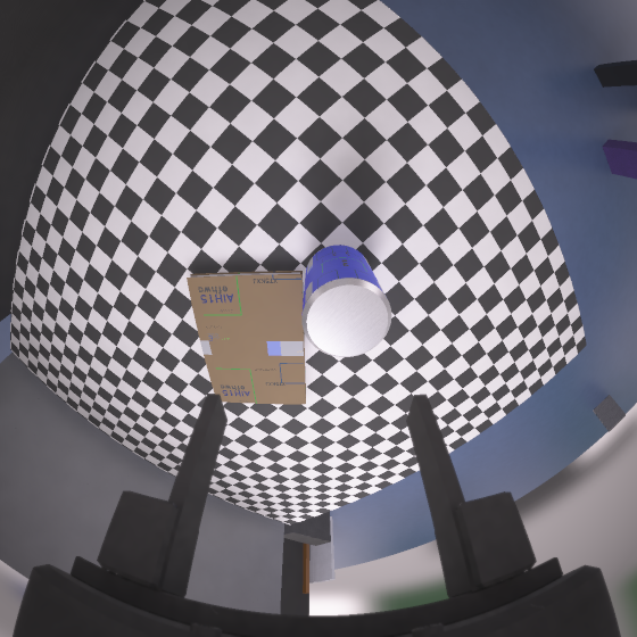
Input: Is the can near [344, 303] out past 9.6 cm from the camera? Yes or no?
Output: Yes.
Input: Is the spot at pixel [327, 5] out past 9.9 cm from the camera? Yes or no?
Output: Yes.
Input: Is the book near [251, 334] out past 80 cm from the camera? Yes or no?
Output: No.
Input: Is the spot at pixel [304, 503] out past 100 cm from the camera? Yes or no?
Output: No.
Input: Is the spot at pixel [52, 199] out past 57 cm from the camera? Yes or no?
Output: No.
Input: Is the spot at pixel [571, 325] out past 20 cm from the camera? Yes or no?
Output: Yes.
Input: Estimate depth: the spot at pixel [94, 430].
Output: Approximately 50 cm.
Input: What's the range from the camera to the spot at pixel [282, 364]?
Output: Looks like 37 cm.
